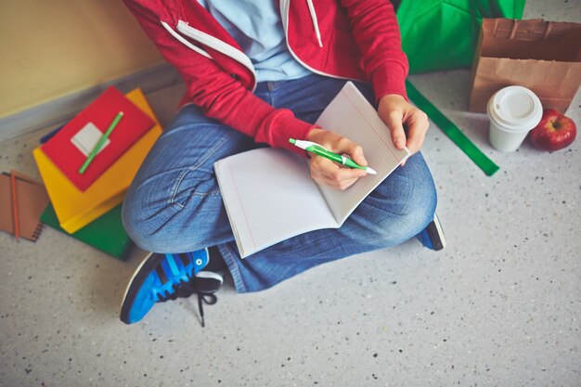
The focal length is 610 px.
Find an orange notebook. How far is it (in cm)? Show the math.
Position in the image: (103, 186)
Endpoints: (57, 213), (159, 124)
Span in pixels = √((159 − 57)² + (213 − 124)²) = 135 px
Real span ≈ 28.0 cm
Distance from the camera = focal length × real span / span in pixels = 610 × 28.0 / 135 = 126.5 cm
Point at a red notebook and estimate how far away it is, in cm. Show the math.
Position in the image: (91, 134)
Endpoints: (58, 168), (135, 106)
Span in pixels = √((135 − 58)² + (168 − 106)²) = 99 px
Real span ≈ 21.1 cm
Distance from the camera = focal length × real span / span in pixels = 610 × 21.1 / 99 = 130.0 cm
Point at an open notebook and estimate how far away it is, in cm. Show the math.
Position in the image: (290, 187)
Endpoints: (231, 224), (385, 127)
Span in pixels = √((385 − 231)² + (224 − 127)²) = 182 px
Real span ≈ 30.4 cm
Distance from the camera = focal length × real span / span in pixels = 610 × 30.4 / 182 = 101.9 cm
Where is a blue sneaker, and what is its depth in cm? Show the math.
Position in the image: (169, 283)
Endpoints: (123, 298), (219, 273)
Span in pixels = √((219 − 123)² + (298 − 273)²) = 99 px
Real span ≈ 18.6 cm
Distance from the camera = focal length × real span / span in pixels = 610 × 18.6 / 99 = 114.6 cm
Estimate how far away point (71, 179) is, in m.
1.257
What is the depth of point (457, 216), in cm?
119.3
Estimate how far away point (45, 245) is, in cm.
128.0
